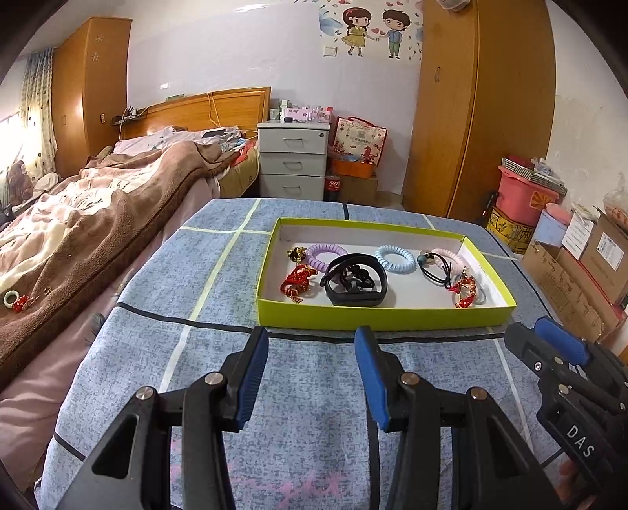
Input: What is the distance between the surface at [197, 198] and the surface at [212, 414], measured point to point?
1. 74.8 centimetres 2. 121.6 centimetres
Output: 1.
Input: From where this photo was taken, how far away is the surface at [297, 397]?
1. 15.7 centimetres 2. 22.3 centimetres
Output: 1.
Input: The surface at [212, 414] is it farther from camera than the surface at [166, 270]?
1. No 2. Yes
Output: 1.
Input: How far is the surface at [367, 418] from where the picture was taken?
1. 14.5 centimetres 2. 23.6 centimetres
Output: 1.
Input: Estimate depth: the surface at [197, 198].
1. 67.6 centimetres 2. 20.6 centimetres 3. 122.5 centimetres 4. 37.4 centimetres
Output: 1.
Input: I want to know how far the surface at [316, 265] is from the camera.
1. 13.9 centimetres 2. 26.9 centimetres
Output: 2.
